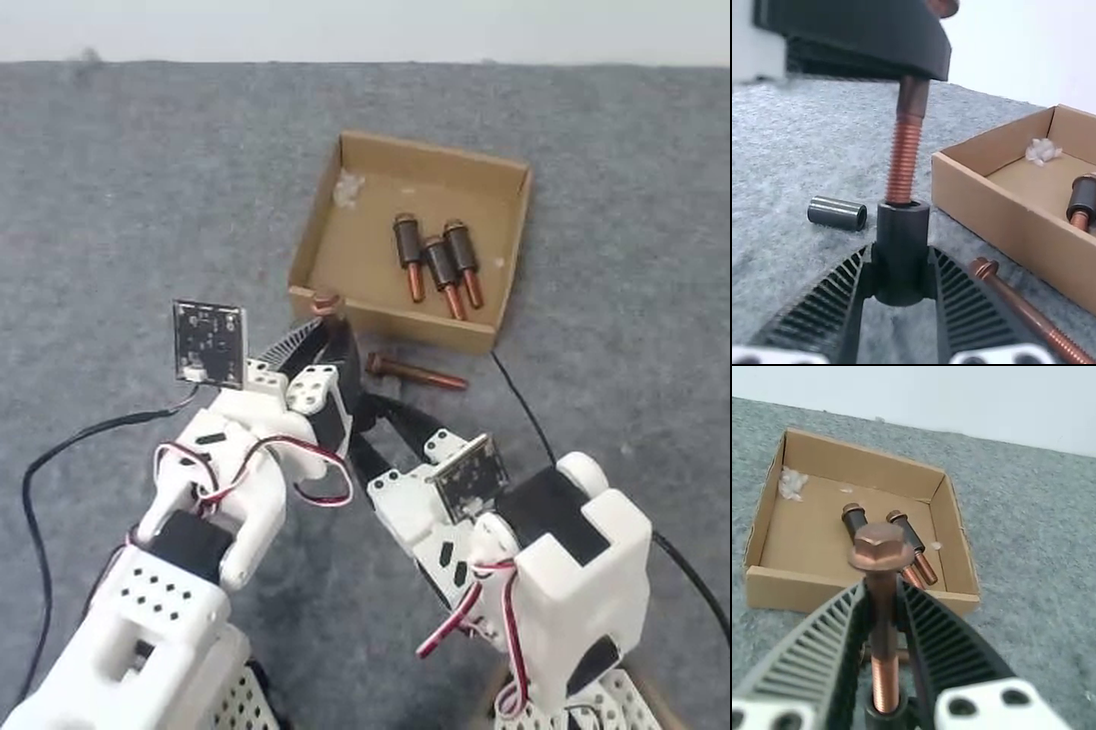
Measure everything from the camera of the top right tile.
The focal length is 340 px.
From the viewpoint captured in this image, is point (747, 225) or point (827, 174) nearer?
point (747, 225)

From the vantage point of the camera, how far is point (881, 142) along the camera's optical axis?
1.029 feet

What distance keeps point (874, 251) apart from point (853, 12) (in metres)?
0.079

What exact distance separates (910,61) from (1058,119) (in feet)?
0.799

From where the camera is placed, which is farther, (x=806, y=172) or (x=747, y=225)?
(x=806, y=172)

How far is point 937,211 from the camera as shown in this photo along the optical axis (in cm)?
23.1

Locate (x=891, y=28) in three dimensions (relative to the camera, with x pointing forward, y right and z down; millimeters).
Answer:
(76, -5, -34)

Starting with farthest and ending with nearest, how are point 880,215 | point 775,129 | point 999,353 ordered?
point 775,129, point 880,215, point 999,353

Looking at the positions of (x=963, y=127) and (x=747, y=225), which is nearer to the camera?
(x=747, y=225)

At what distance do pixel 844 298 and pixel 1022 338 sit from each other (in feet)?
0.156

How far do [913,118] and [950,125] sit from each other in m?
0.246

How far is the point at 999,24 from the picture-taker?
1.288ft

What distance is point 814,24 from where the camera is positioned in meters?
0.061

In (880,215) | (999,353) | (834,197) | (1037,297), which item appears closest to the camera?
(999,353)

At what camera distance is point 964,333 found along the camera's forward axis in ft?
0.283

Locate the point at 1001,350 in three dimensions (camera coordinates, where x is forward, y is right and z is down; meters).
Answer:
(0.078, 0.020, 0.038)

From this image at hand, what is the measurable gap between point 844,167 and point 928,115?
0.136m

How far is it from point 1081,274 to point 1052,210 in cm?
7.7

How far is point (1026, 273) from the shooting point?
19.1cm

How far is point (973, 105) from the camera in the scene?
0.398 m

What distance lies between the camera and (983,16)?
1.309 ft

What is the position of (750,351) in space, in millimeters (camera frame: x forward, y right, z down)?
(73, -35, 36)

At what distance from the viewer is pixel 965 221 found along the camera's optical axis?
8.43 inches
